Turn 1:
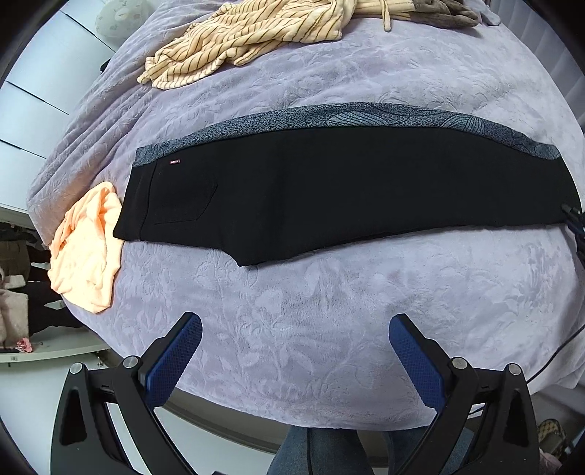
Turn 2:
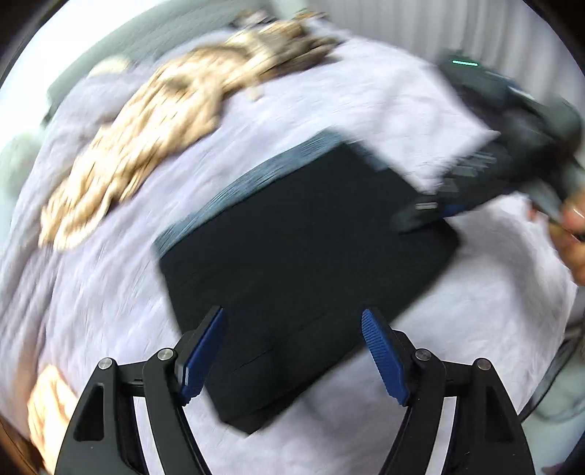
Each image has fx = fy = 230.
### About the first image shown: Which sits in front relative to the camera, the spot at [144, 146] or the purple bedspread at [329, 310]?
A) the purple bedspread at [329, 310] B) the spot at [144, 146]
A

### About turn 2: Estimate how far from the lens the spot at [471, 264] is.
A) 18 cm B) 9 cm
A

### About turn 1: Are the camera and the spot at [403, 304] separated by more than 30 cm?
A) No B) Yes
A

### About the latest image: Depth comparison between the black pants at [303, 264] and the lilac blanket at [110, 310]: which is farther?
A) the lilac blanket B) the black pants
A

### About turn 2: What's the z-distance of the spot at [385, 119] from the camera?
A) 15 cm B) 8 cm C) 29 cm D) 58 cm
C

